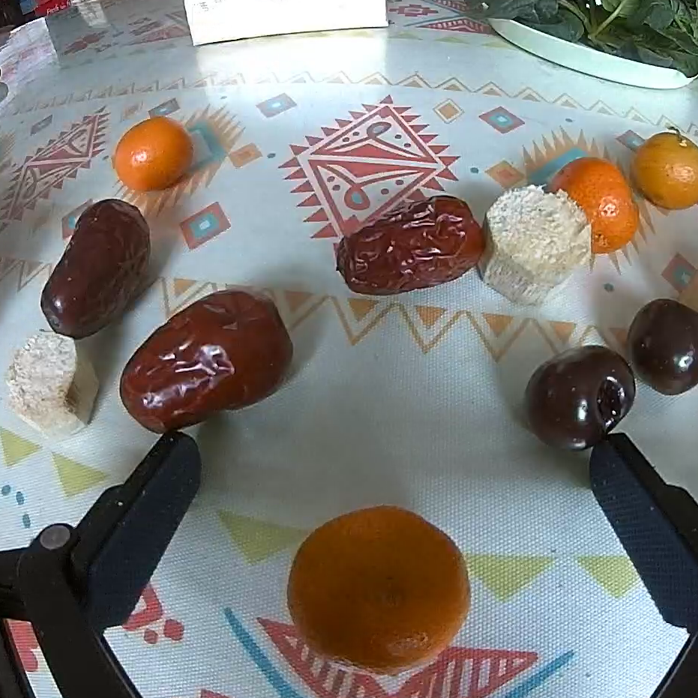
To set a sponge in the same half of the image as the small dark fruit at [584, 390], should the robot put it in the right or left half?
Right
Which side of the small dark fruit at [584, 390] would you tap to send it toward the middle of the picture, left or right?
Right
